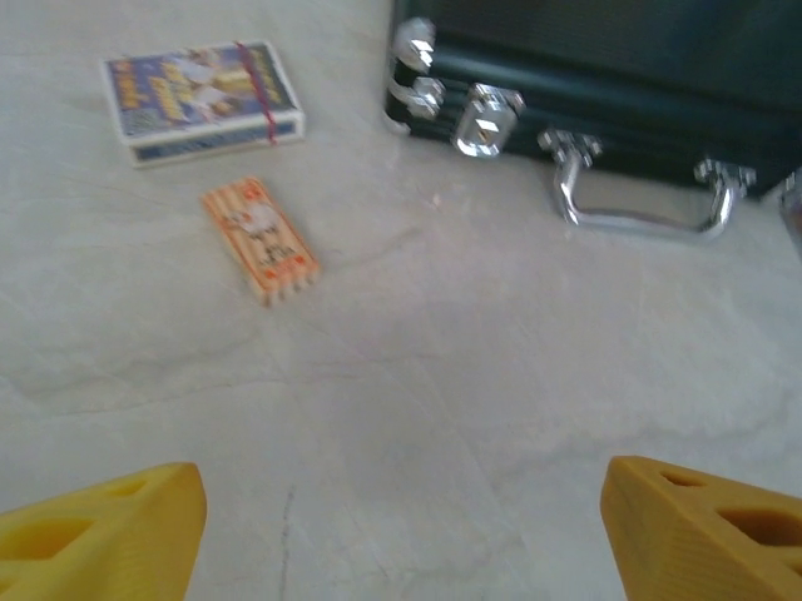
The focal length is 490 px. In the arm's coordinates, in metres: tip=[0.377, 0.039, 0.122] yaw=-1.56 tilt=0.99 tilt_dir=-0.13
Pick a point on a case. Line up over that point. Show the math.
Case: pixel (602, 63)
Going straight down, the gripper lands at: (345, 533)
Error right in the image ≈ 0.109 m
Error up in the image ≈ 0.204 m
Image right, in the arm's axes = (cos(yaw), sin(yaw)) = (cos(-1.56), sin(-1.56)) = (0.011, -1.000)
Image up, in the arm's axes = (-sin(yaw), cos(yaw)) = (1.000, 0.011)
Move = error right · image right + error up · image up = 0.109 · (0.011, -1.000) + 0.204 · (1.000, 0.011) = (0.205, -0.107) m
Goal = tip + move = (0.377, 0.039) + (0.205, -0.107) = (0.582, -0.068) m
Length of the move = √(0.205² + (-0.107)²) = 0.231 m
Lined up already (within 0.02 m)? 0.231 ≥ 0.02, so no
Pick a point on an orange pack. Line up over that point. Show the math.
Orange pack: pixel (261, 241)
Going straight down, the gripper lands at: (345, 533)
Error right in the image ≈ -0.044 m
Error up in the image ≈ 0.117 m
Image right, in the arm's axes = (cos(yaw), sin(yaw)) = (cos(-1.56), sin(-1.56)) = (0.011, -1.000)
Image up, in the arm's axes = (-sin(yaw), cos(yaw)) = (1.000, 0.011)
Move = error right · image right + error up · image up = -0.044 · (0.011, -1.000) + 0.117 · (1.000, 0.011) = (0.117, 0.045) m
Goal = tip + move = (0.377, 0.039) + (0.117, 0.045) = (0.494, 0.084) m
Length of the move = √(0.117² + 0.045²) = 0.125 m
Lined up already (within 0.02 m)? 0.125 ≥ 0.02, so no
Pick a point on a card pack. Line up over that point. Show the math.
Card pack: pixel (201, 100)
Going straight down, the gripper lands at: (345, 533)
Error right in the image ≈ -0.083 m
Error up in the image ≈ 0.194 m
Image right, in the arm's axes = (cos(yaw), sin(yaw)) = (cos(-1.56), sin(-1.56)) = (0.011, -1.000)
Image up, in the arm's axes = (-sin(yaw), cos(yaw)) = (1.000, 0.011)
Move = error right · image right + error up · image up = -0.083 · (0.011, -1.000) + 0.194 · (1.000, 0.011) = (0.193, 0.085) m
Goal = tip + move = (0.377, 0.039) + (0.193, 0.085) = (0.570, 0.124) m
Length of the move = √(0.193² + 0.085²) = 0.211 m
Lined up already (within 0.02 m)? 0.211 ≥ 0.02, so no
